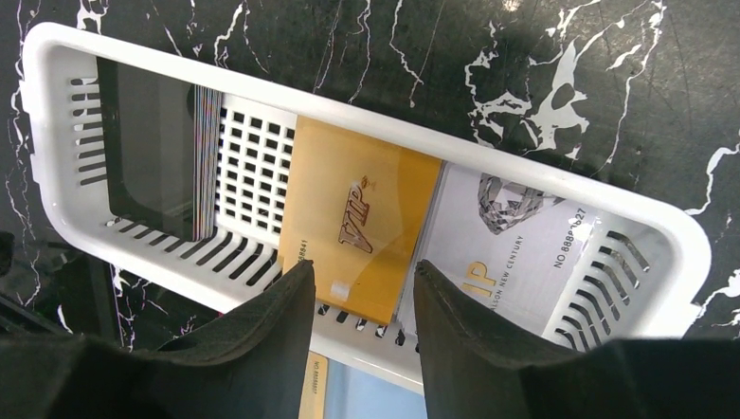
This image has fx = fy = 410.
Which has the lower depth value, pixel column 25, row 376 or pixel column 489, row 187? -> pixel column 25, row 376
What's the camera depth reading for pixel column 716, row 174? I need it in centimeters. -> 15.1
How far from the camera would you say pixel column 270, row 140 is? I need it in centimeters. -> 19.9
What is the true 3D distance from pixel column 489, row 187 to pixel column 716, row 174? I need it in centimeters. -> 8.4
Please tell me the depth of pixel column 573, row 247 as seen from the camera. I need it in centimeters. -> 15.0
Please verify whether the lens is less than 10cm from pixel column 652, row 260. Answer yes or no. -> No
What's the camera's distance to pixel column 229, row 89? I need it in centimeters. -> 15.1
